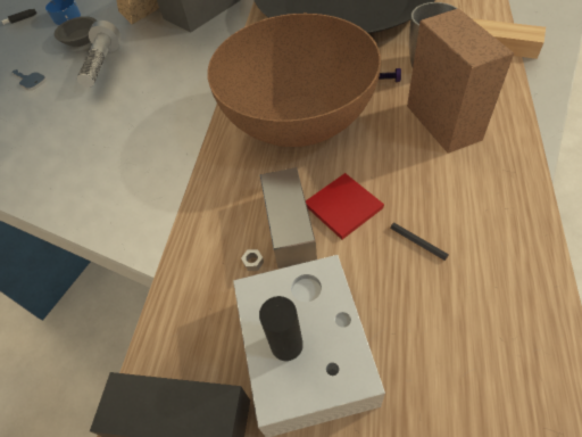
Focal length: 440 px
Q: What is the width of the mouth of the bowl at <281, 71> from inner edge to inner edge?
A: 0.16 meters
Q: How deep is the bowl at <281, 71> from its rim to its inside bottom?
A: 0.07 meters
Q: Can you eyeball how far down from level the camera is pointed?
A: 54°
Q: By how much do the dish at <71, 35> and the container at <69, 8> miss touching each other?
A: 0.02 meters
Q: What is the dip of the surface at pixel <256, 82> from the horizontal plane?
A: 49°
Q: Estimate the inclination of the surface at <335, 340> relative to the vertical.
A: 90°
